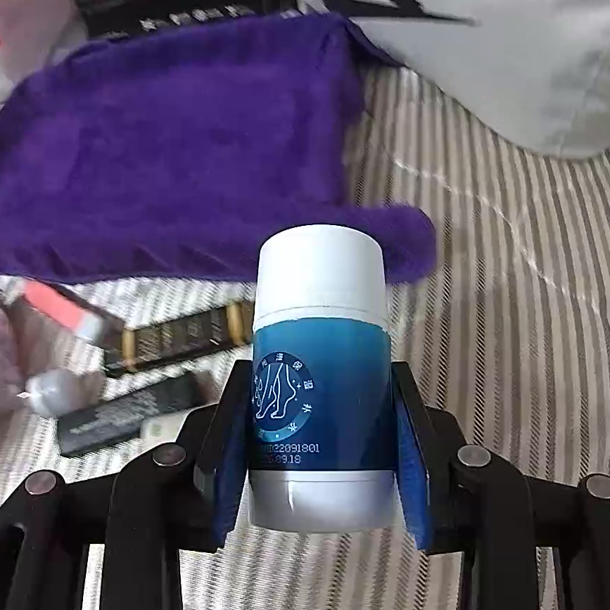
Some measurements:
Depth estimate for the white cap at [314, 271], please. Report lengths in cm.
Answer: Close to 10.3 cm.
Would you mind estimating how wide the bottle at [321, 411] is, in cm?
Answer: 3.2 cm wide.
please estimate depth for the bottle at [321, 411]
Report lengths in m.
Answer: Approximately 0.089 m.
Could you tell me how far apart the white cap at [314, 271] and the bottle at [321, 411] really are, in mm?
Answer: About 33 mm apart.
